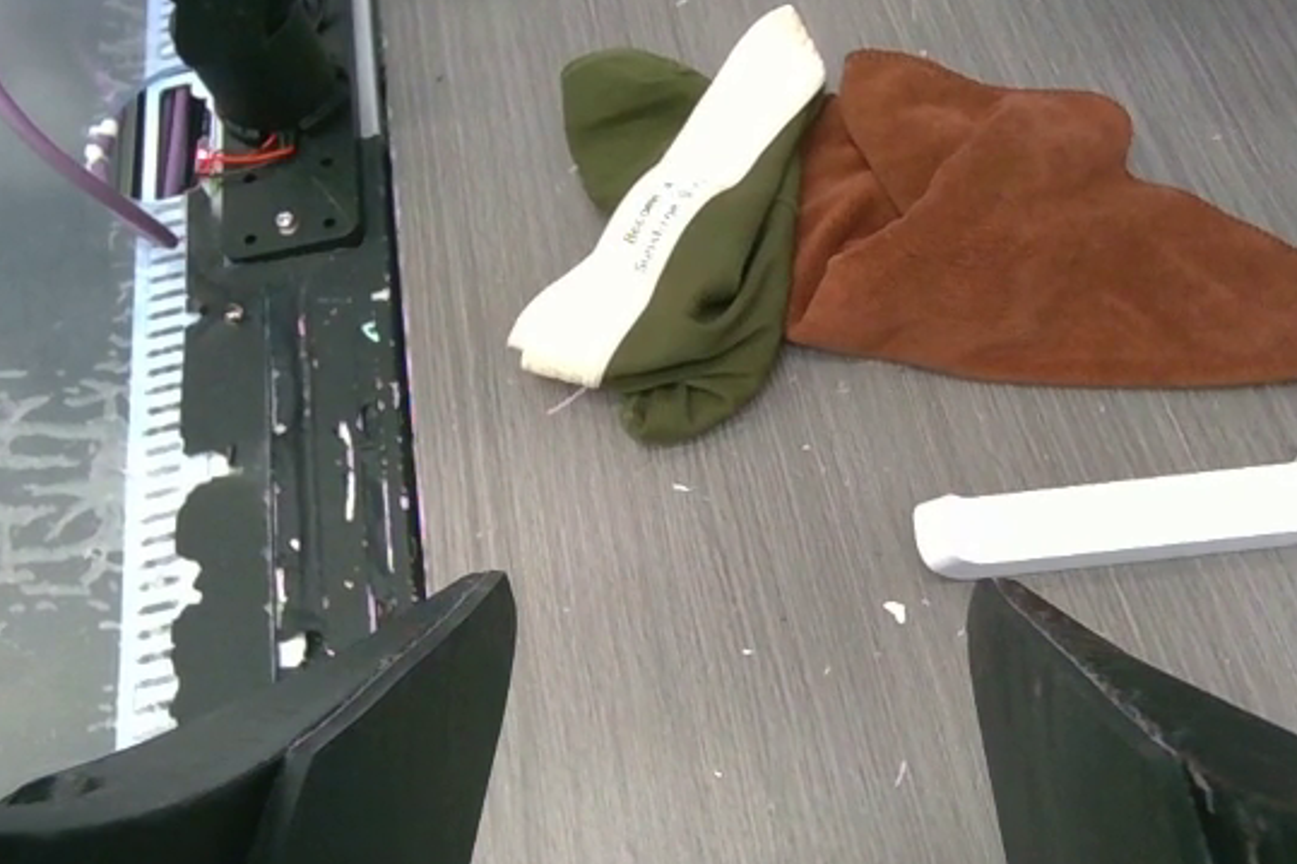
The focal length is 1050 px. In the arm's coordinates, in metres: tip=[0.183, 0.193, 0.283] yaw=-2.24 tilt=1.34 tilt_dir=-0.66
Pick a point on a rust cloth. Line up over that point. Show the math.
Rust cloth: at (1059, 249)
Spot straight below the gripper: (763, 846)
Offset right in the picture ≈ 0.131 m
Offset up in the picture ≈ 0.241 m
Picture right, in the arm's axes = (cos(yaw), sin(yaw)) = (cos(-2.24), sin(-2.24)) = (-0.620, -0.784)
Picture up, in the arm's axes = (-sin(yaw), cos(yaw)) = (0.784, -0.620)
Move = offset right · picture right + offset up · picture up = 0.131 · (-0.620, -0.784) + 0.241 · (0.784, -0.620) = (0.108, -0.252) m
Goal = tip + move = (0.183, 0.193) + (0.108, -0.252) = (0.291, -0.059) m
Distance to move = √(0.108² + (-0.252)²) = 0.274 m
Already lined up (within 0.02 m)? 0.274 ≥ 0.02, so no
